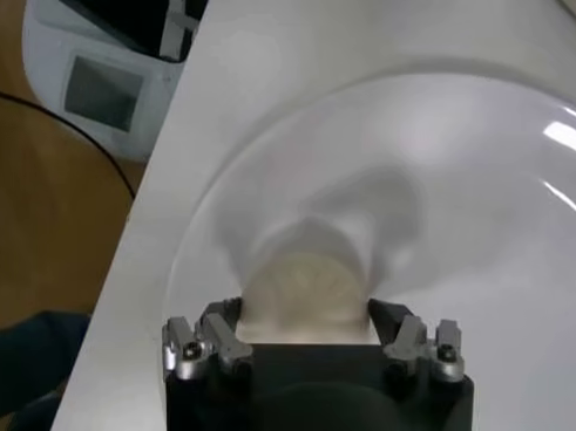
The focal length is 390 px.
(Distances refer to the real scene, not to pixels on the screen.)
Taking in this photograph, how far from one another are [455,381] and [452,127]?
0.145 m

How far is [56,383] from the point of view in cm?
81.3

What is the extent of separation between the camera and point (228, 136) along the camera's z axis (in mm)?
263

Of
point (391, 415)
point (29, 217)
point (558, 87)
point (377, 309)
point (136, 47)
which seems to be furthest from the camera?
point (29, 217)

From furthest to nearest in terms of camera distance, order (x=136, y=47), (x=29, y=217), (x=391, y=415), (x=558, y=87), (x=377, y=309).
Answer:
(x=29, y=217), (x=136, y=47), (x=558, y=87), (x=377, y=309), (x=391, y=415)

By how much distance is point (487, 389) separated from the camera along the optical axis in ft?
0.764

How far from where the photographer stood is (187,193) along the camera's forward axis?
26.4 cm

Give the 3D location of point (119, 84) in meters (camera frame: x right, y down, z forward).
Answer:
(-0.367, -0.284, 0.831)

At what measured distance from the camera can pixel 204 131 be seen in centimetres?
26.5

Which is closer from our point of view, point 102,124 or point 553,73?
point 553,73

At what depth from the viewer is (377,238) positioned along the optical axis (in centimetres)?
24.3

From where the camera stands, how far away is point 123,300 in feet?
0.864

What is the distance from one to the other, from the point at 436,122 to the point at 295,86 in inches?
3.76

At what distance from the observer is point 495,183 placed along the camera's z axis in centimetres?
23.2

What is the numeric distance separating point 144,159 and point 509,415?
82.5 centimetres

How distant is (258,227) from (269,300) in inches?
1.82

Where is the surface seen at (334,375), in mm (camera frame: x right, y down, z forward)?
(18, 63, 150)

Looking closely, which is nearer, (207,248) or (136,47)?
(207,248)

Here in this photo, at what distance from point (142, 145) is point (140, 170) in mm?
157

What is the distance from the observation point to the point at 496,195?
23.3 cm

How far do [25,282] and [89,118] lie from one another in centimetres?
57.2

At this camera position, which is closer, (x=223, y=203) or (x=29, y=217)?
(x=223, y=203)

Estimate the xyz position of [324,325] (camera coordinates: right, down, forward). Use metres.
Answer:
(0.021, 0.063, 0.219)
